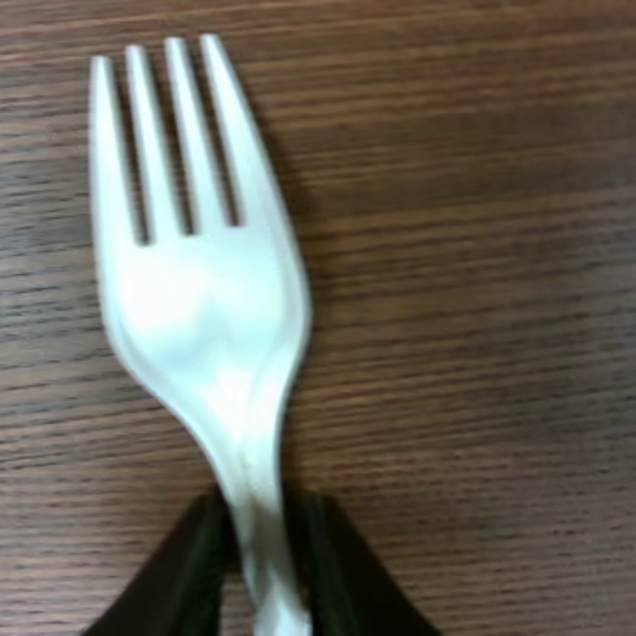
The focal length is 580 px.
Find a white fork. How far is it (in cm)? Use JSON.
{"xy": [205, 294], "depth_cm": 9.0}
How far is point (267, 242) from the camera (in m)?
0.090
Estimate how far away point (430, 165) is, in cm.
9.5
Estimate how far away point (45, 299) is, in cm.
9.4
